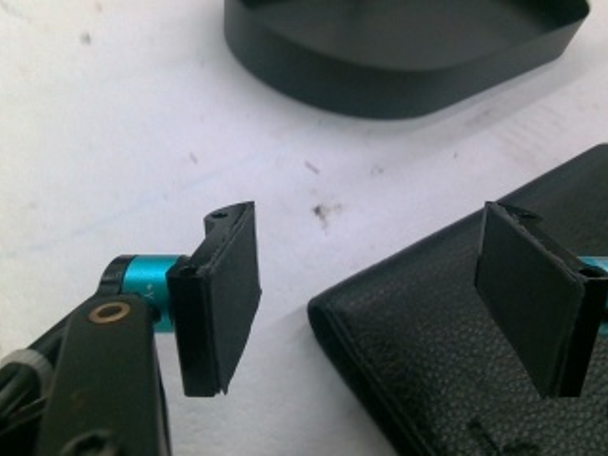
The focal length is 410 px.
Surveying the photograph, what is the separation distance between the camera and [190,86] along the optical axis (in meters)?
0.21

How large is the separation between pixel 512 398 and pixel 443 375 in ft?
0.07

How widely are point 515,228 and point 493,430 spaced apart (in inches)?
2.07

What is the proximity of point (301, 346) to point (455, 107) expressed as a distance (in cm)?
17.3

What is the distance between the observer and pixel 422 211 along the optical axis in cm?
17.8

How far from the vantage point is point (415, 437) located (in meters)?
0.10

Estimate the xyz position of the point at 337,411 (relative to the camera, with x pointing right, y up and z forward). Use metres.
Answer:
(0.010, -0.055, 0.122)

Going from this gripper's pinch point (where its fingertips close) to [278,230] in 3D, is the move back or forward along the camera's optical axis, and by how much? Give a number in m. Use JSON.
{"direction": "forward", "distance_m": 0.048}

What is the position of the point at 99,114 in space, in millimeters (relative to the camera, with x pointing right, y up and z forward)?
(-89, 49, 185)

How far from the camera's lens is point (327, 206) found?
0.17m

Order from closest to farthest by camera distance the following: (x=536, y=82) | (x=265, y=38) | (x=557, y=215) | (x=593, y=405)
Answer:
1. (x=593, y=405)
2. (x=557, y=215)
3. (x=265, y=38)
4. (x=536, y=82)

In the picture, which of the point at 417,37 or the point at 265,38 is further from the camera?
the point at 417,37

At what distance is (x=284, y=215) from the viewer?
0.17 meters

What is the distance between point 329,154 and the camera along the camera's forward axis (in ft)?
0.63

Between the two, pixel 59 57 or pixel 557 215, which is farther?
pixel 59 57

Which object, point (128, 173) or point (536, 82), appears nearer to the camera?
point (128, 173)

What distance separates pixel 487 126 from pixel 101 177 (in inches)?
7.74

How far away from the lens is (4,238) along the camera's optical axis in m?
0.14

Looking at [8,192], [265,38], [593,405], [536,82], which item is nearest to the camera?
[593,405]

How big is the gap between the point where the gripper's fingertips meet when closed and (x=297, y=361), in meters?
0.04

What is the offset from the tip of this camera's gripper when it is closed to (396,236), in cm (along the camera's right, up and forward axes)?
(2.0, 0.4, 5.5)

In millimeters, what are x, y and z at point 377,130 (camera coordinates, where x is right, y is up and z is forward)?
(38, 50, 209)

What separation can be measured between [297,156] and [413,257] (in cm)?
7.3

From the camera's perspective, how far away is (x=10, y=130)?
172 millimetres

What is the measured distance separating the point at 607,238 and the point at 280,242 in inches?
5.75

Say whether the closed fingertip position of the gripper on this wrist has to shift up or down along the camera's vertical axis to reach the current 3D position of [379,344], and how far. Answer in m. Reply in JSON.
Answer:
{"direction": "down", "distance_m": 0.025}

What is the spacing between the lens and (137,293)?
0.08 meters
